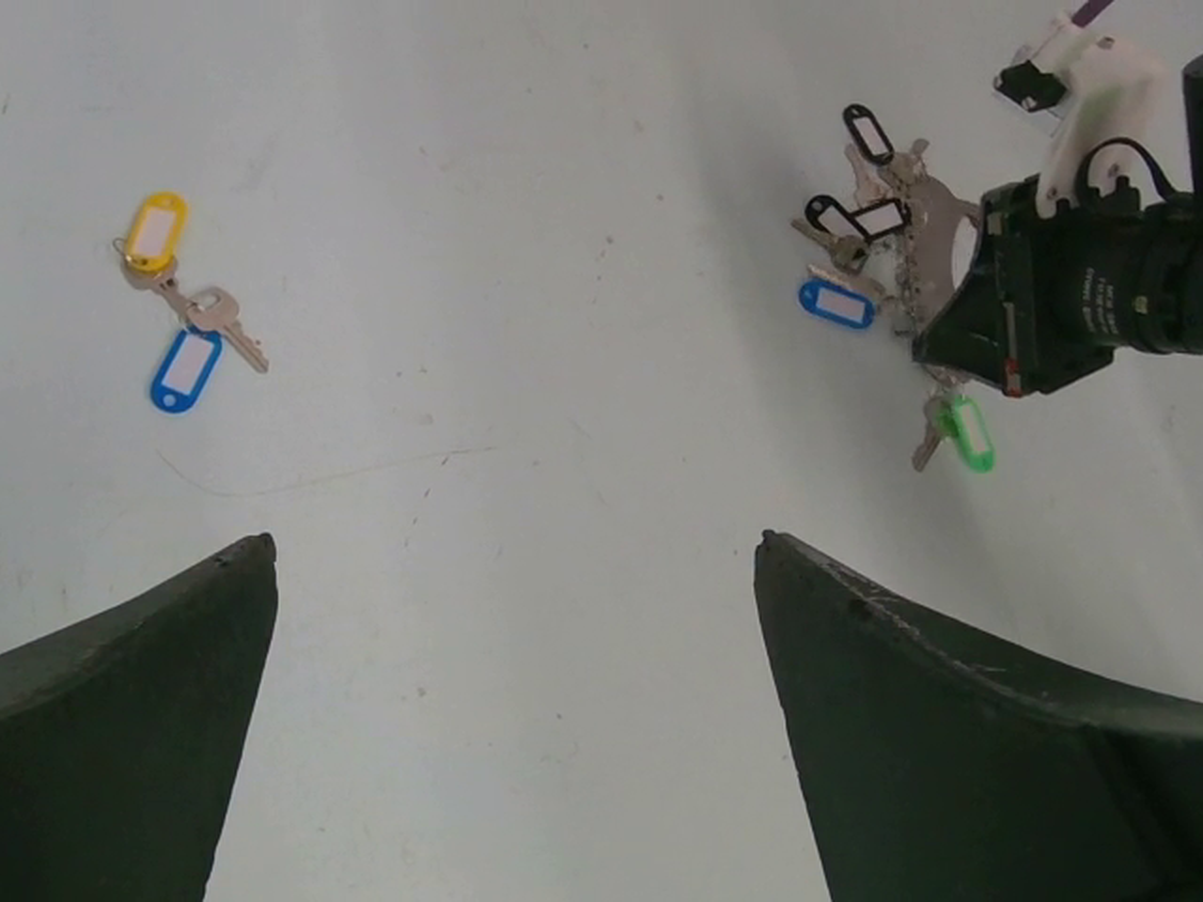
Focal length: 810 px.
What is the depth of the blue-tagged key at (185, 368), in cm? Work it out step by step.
Real size ≈ 4.4 cm
Opposite edges: (165, 410), (204, 332)
Size in the image = √((204 − 165)² + (410 − 332)²) = 87 px
Distance from the camera = focal length × real size ÷ size in the image = 810 × 4.4 ÷ 87 = 41.0 cm
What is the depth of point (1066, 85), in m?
0.346
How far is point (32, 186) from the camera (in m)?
0.413
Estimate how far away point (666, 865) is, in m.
0.382
